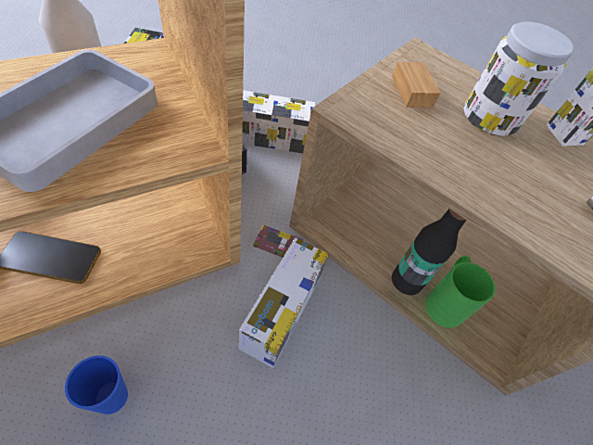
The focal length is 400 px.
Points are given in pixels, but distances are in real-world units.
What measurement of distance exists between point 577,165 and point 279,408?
556 mm

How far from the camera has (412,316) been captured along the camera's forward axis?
0.700 meters

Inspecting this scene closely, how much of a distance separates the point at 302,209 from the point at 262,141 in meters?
0.235

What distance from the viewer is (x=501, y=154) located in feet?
1.816

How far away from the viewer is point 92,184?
46.0 cm

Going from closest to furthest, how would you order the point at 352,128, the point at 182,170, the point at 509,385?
the point at 182,170 → the point at 352,128 → the point at 509,385

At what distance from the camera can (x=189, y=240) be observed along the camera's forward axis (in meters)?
0.729

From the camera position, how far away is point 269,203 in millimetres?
824

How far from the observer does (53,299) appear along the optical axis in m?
0.636

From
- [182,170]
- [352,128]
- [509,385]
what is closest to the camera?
[182,170]

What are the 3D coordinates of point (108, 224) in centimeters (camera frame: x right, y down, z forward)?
(-34.2, 0.4, 72.7)

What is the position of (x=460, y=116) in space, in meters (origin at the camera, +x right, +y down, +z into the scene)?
(0.243, -0.158, 0.592)

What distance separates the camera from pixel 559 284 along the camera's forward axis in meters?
0.743

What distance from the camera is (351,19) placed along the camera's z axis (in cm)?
130.1

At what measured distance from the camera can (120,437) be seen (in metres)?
0.555

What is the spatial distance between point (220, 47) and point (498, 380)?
2.124 ft

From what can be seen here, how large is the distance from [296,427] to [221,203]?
14.02 inches

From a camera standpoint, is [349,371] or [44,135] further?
[349,371]

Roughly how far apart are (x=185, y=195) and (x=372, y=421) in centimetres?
52.1

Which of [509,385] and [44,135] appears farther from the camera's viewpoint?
[509,385]

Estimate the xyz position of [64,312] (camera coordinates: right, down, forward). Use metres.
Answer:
(-0.365, 0.142, 0.626)

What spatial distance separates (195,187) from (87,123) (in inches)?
11.90
